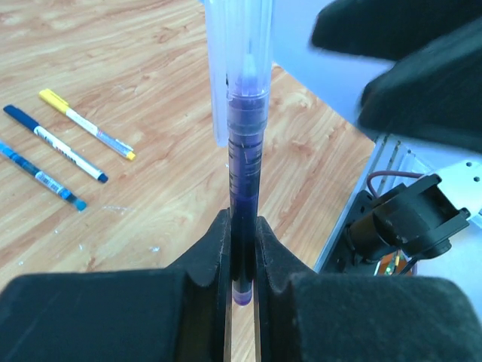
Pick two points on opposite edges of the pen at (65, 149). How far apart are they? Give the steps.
Physical size ≈ 14.3 cm
Edge pixels: (6, 106), (106, 180)
Apparent size = sqrt((106 - 6)^2 + (180 - 106)^2) = 124 px
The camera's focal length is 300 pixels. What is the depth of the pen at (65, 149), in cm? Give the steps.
Depth = focal length * physical size / apparent size = 300 * 14.3 / 124 = 34.6 cm
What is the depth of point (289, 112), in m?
0.55
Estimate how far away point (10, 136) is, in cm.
32.9
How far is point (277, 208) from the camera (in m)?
0.42
